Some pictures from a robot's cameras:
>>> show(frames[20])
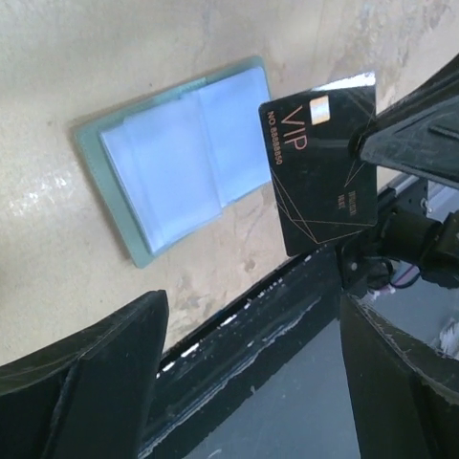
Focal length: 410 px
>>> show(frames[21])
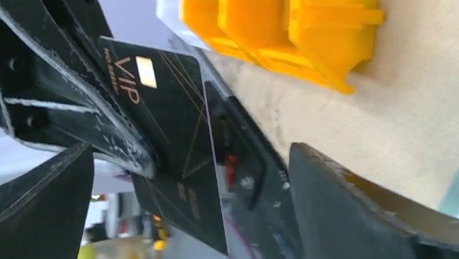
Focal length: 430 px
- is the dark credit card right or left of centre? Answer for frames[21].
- left
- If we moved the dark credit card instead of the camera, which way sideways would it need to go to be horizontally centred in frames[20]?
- left
